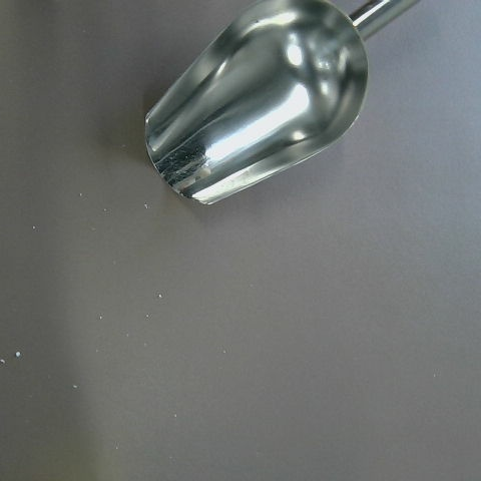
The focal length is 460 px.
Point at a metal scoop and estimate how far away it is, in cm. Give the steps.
Position in the image: (274, 90)
Endpoints: (228, 27), (338, 137)
Size in the image = sqrt((338 - 228)^2 + (137 - 27)^2) = 156 px
Physical size: about 9.9 cm
Depth = focal length * physical size / size in the image = 460 * 9.9 / 156 = 29.2 cm
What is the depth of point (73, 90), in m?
0.305
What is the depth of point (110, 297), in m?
0.317
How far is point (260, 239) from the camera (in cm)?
32.9
